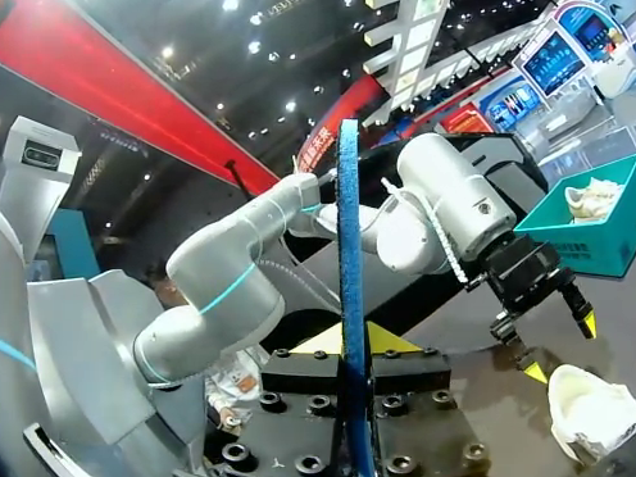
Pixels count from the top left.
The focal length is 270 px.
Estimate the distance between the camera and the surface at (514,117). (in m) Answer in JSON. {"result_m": 5.32}
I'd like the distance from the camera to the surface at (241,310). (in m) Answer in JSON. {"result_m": 0.38}
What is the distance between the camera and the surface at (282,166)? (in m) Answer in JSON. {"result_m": 7.73}
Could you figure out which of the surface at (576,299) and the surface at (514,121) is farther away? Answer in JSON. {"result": "surface at (514,121)"}
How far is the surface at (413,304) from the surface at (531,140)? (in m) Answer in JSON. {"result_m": 5.42}
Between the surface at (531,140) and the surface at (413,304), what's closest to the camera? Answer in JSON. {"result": "surface at (413,304)"}
